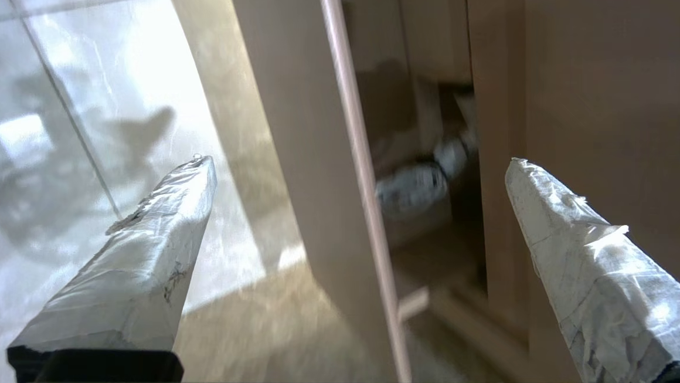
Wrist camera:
Say the depth of point [42, 292]. Give it in inches. Use a full sentence.
Answer: The image puts point [42, 292] at a depth of 26.0 in.
Quick check: how far is point [119, 258] from point [412, 69]? Give it in inches. Use a full sentence.
Answer: A string stretched from point [119, 258] to point [412, 69] would measure 20.3 in.
Next: depth of point [412, 69] minus depth of point [119, 258]. Give it in inches. Use a full sentence.
Answer: Depth-wise, point [412, 69] exceeds point [119, 258] by 18.0 in.
Give me the difference in range between point [543, 2] and point [674, 37], the first being farther. Give it in inches. Use a full sentence.
Answer: Compared with point [674, 37], point [543, 2] is farther from the lens by 2.3 in.
Camera distance of point [224, 152]? Give it in inches. Use a full sentence.
Answer: The estimated depth of point [224, 152] from the camera is 28.4 in.
Checking: how far is point [507, 321] from my camera right now? Give it in inches. Use a full sentence.
Answer: Relative to the camera, point [507, 321] sits at a depth of 18.2 in.
What is the distance between point [42, 292] and point [224, 152], measured point to point? Give it in inches. Use a full sentence.
Answer: distance from point [42, 292] to point [224, 152] is roughly 16.1 in
